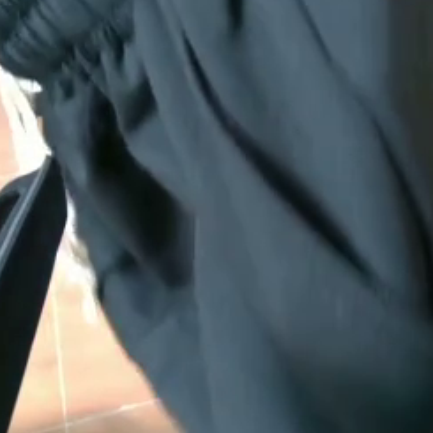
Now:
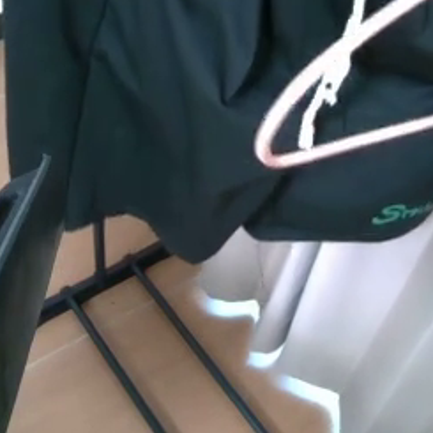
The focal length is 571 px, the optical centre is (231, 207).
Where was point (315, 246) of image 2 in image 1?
out of view
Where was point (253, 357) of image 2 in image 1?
out of view
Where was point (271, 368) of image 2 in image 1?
out of view
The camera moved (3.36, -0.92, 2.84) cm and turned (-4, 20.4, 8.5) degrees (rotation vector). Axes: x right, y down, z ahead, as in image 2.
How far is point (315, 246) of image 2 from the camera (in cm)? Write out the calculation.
In image 1: out of view, so can't triangulate
Depth by eye: about 88.3 cm
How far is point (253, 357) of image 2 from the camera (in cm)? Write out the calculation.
In image 1: out of view, so can't triangulate
Depth by eye: about 122.7 cm
